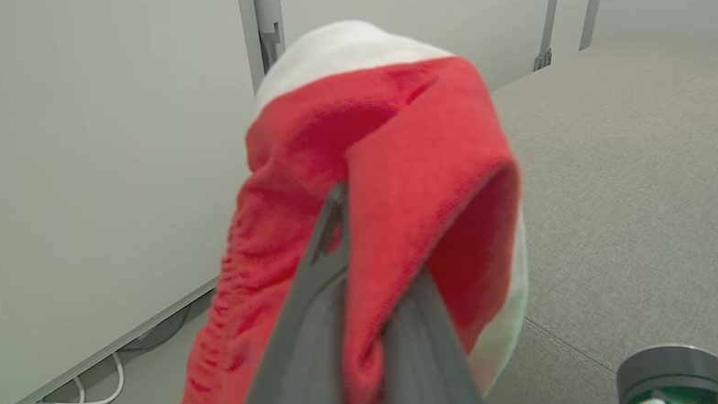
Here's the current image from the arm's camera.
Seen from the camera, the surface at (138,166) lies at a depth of 66 cm.
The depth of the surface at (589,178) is 52 cm.
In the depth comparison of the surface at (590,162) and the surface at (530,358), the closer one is the surface at (530,358).
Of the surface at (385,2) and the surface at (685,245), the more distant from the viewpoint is the surface at (385,2).
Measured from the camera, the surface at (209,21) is 64 cm away.
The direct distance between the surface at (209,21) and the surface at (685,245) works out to 67 cm.
